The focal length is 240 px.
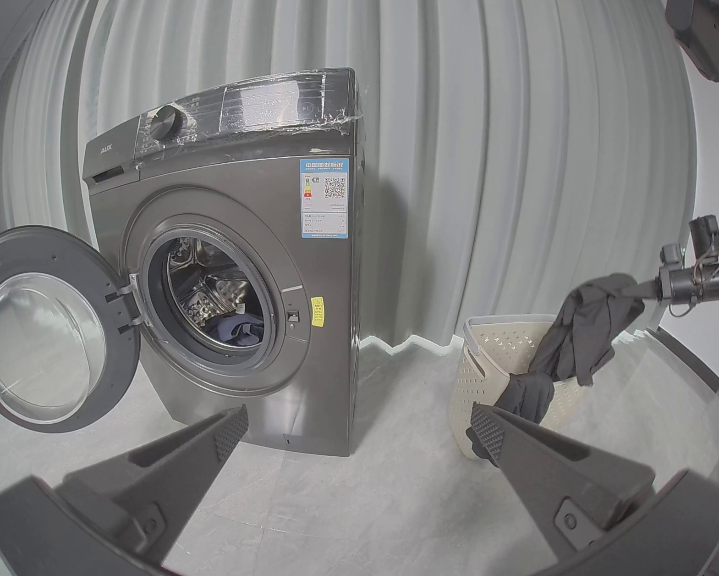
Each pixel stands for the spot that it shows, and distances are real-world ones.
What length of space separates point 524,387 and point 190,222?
69.5cm

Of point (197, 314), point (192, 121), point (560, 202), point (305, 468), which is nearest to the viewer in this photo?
point (192, 121)

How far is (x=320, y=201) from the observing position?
31.8 centimetres

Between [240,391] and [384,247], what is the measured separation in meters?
0.70

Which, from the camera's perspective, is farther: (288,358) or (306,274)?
(288,358)

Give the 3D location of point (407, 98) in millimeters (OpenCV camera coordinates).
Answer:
(168, -649, 675)

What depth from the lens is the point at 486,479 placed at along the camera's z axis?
503 millimetres

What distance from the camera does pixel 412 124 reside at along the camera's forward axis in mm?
702

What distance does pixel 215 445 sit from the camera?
0.07 m

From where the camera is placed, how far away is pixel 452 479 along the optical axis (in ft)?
1.70

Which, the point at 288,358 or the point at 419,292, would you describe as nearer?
the point at 288,358

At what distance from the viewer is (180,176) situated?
0.30 m

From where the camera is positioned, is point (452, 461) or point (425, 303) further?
point (425, 303)

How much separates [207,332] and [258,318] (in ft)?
0.55

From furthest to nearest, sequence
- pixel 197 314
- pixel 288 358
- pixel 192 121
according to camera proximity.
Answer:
pixel 197 314 → pixel 288 358 → pixel 192 121

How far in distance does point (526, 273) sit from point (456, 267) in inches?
13.85

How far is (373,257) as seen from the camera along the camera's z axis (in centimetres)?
92.4

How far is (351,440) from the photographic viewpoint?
0.58m

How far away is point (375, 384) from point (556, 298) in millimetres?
954

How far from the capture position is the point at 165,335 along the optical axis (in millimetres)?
450

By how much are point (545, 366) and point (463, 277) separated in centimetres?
50.8

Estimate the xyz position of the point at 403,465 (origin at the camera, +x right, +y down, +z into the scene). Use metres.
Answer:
(0.128, 0.500, 0.570)

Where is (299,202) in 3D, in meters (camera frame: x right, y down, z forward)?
(-0.085, -0.122, 0.320)
